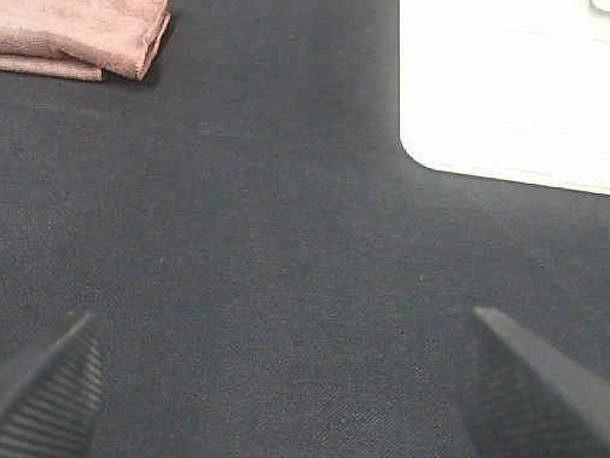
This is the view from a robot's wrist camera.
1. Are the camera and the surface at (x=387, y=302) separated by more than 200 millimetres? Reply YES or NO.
YES
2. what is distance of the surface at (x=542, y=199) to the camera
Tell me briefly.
Approximately 423 millimetres.
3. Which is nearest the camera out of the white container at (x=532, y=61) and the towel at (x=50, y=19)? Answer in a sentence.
The white container is closest.
